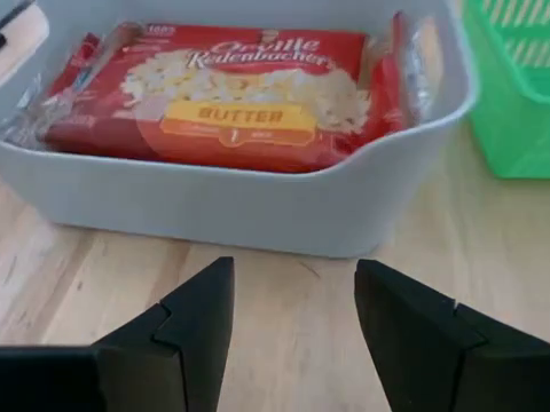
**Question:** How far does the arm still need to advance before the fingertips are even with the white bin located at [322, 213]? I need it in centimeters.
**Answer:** Something like 2.5 centimeters.

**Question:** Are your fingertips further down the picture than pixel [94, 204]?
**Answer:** Yes.

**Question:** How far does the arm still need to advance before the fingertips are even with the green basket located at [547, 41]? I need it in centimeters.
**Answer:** Something like 13.9 centimeters.

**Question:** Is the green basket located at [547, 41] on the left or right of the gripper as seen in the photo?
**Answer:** Right, I think.

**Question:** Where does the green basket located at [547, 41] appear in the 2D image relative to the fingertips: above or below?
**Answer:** The green basket located at [547, 41] appears above the fingertips in the 2D image.

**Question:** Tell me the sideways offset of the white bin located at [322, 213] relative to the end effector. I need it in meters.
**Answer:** Something like 0.012 meters to the right.

